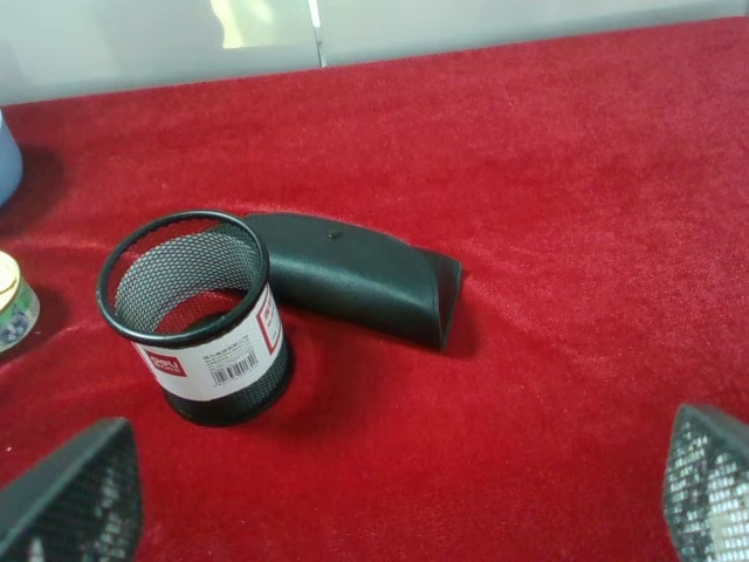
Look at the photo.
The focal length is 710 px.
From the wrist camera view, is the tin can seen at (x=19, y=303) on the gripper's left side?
Yes.
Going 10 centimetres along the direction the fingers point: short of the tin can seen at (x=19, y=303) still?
Yes.
